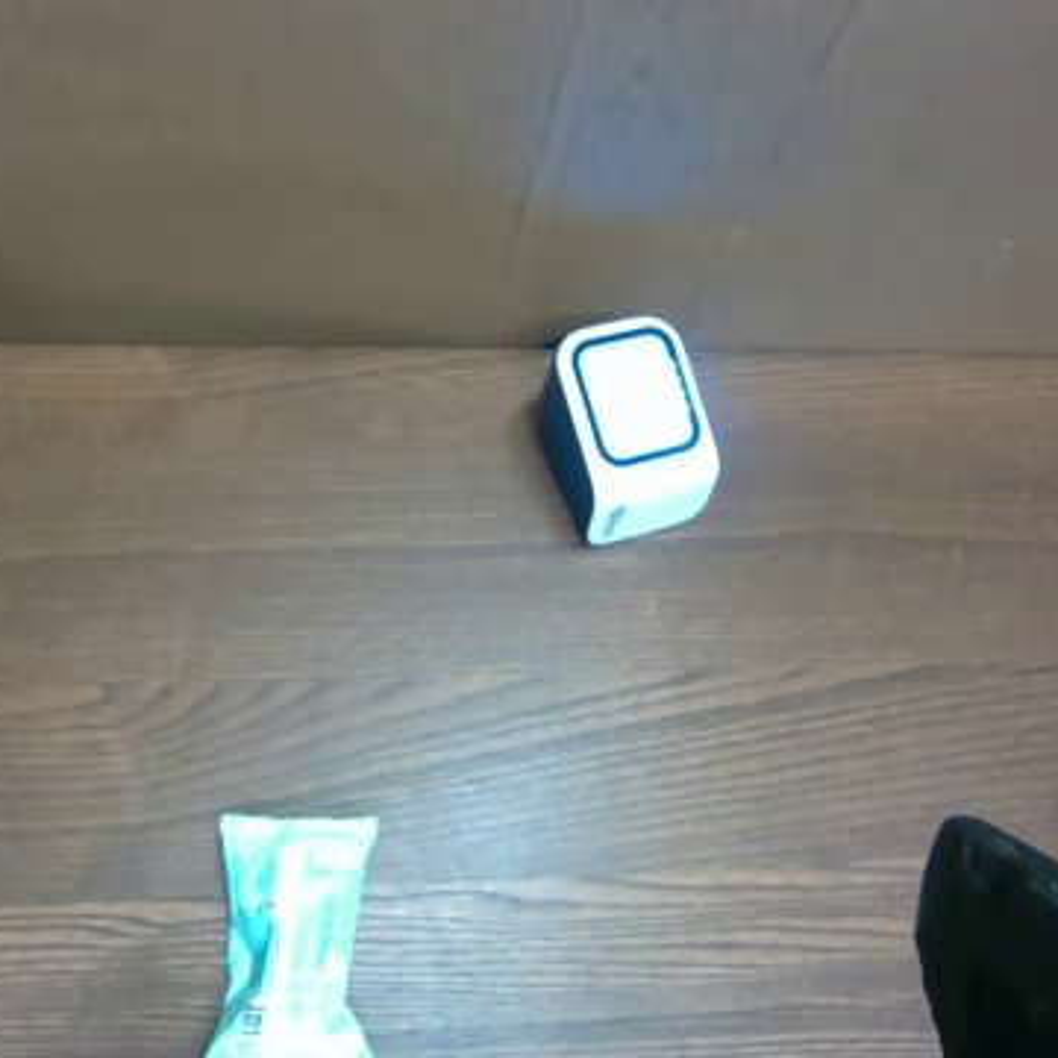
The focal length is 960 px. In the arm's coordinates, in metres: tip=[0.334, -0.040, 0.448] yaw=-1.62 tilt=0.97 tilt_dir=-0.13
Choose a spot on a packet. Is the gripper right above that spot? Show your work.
Packet: at (295, 856)
Going straight down, the gripper lands at: (305, 1020)
Offset right in the picture ≈ -0.010 m
Offset up in the picture ≈ 0.080 m
Picture right, in the arm's axes = (cos(yaw), sin(yaw)) = (cos(-1.62), sin(-1.62)) = (-0.049, -0.999)
Picture up, in the arm's axes = (-sin(yaw), cos(yaw)) = (0.999, -0.049)
Move = offset right · picture right + offset up · picture up = -0.010 · (-0.049, -0.999) + 0.080 · (0.999, -0.049) = (0.080, 0.006) m
New position = tip + move = (0.334, -0.040) + (0.080, 0.006) = (0.414, -0.034) m
Length of the move = √(0.080² + 0.006²) = 0.080 m
Lined up (within 0.02 m)? 0.080 ≥ 0.02, so no
